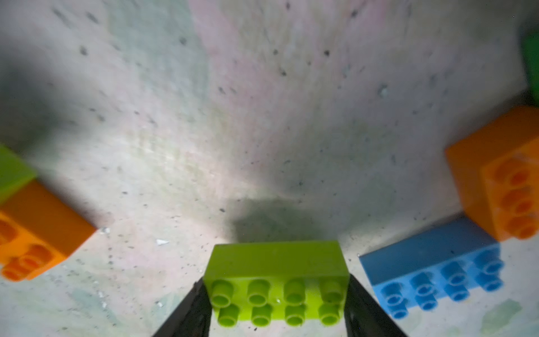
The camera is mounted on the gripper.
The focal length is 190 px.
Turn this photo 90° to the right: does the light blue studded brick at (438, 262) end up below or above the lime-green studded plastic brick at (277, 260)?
below
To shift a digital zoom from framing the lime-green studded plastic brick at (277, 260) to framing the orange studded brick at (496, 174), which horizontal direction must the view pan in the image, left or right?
right
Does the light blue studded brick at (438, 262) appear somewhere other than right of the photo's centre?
no
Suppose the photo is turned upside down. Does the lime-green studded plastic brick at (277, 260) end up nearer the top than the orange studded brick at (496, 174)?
yes
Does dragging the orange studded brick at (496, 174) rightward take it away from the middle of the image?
yes
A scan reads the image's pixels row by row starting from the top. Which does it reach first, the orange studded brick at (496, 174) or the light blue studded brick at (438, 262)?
the orange studded brick
